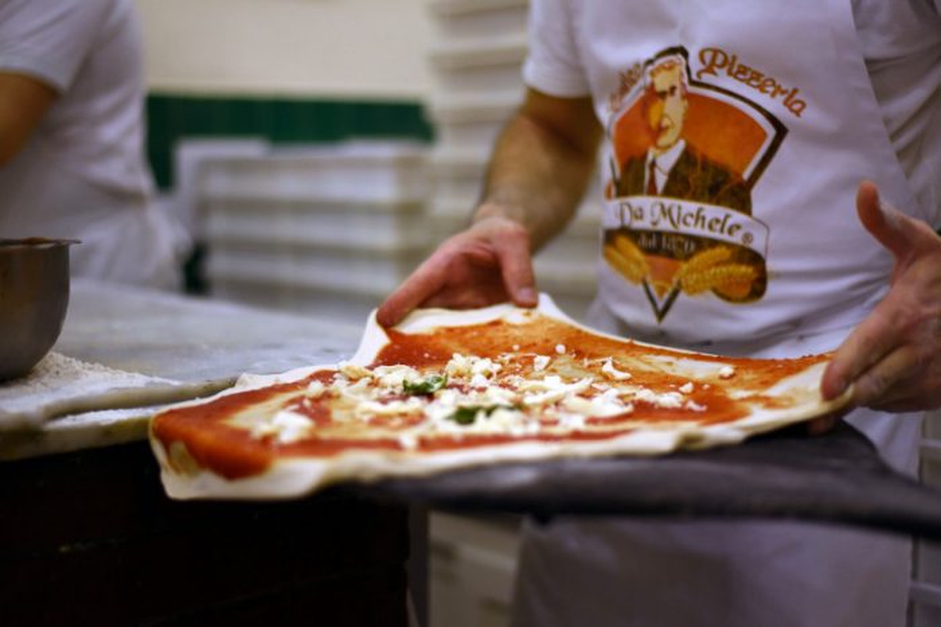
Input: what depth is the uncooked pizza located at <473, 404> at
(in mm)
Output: 842 millimeters
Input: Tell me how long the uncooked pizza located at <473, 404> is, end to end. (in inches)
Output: 15.4 inches
